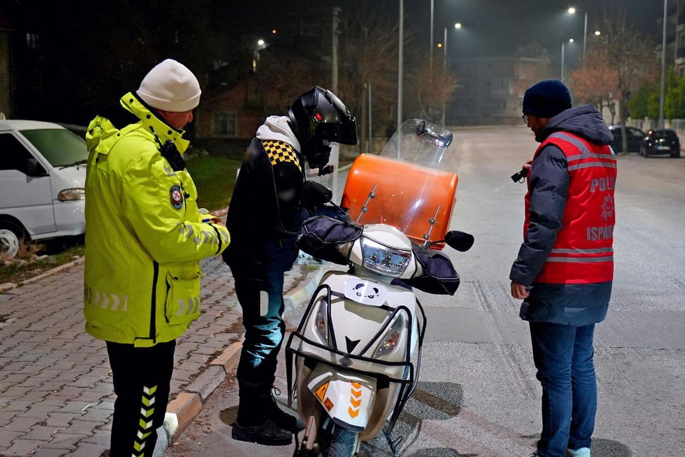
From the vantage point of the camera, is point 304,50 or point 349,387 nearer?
point 349,387

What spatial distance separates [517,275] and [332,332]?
1.04 meters

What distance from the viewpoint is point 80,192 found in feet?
35.7

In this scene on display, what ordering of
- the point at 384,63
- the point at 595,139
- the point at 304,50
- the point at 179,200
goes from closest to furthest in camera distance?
the point at 179,200 < the point at 595,139 < the point at 384,63 < the point at 304,50

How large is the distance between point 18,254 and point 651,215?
11408 millimetres

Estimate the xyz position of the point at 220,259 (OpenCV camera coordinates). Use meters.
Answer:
(-1.62, 0.42, 9.97)

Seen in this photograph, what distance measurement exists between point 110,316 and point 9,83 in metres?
26.6

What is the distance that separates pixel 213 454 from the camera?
4.21 metres

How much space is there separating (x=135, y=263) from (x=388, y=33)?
4538 centimetres

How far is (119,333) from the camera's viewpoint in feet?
10.4

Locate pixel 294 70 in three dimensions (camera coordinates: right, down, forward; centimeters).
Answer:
(-251, -830, 3950)

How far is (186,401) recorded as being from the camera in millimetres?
4719

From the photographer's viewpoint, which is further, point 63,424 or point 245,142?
point 245,142

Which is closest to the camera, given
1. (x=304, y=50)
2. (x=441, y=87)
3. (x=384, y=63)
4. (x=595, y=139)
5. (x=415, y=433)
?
(x=595, y=139)

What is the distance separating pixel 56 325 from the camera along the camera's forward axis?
6.65 m

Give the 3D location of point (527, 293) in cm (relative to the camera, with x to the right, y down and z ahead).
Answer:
(97, 34, 396)

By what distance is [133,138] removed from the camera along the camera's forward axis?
124 inches

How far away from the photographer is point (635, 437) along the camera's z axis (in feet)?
14.7

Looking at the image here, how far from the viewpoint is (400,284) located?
3809 mm

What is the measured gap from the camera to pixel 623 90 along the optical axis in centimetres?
4988

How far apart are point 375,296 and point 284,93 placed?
37.1 m

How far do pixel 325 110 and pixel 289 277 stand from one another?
15.5ft
